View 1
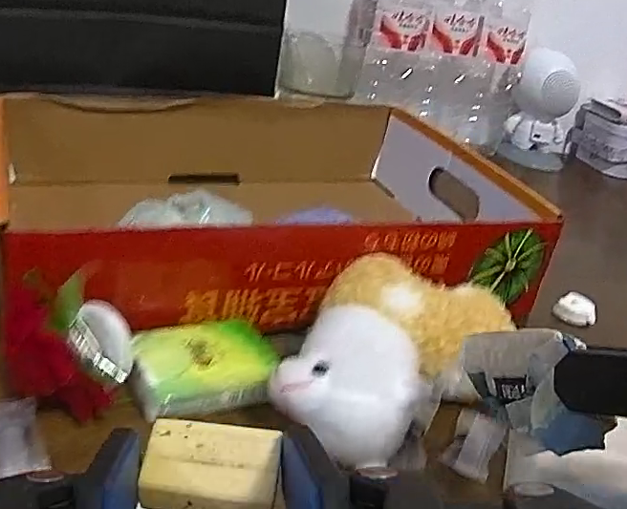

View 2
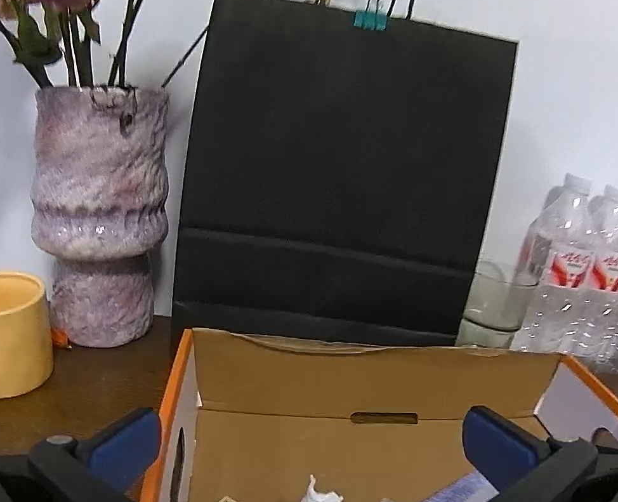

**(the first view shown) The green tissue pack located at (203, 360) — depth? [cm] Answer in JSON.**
{"value_cm": 31.9}

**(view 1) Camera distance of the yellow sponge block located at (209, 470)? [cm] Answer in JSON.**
{"value_cm": 13.4}

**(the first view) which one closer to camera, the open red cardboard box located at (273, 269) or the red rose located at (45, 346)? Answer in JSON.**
{"value": "red rose"}

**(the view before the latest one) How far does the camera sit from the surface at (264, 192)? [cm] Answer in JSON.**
{"value_cm": 57.2}

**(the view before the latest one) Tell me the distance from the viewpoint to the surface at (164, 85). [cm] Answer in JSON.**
{"value_cm": 57.3}

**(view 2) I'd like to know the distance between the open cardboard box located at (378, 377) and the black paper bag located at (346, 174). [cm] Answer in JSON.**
{"value_cm": 16.3}

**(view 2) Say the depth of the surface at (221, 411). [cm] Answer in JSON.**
{"value_cm": 35.2}

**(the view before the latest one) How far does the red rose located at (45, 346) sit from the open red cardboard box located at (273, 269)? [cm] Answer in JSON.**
{"value_cm": 12.4}

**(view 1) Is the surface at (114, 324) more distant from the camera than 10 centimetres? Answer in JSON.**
{"value": true}

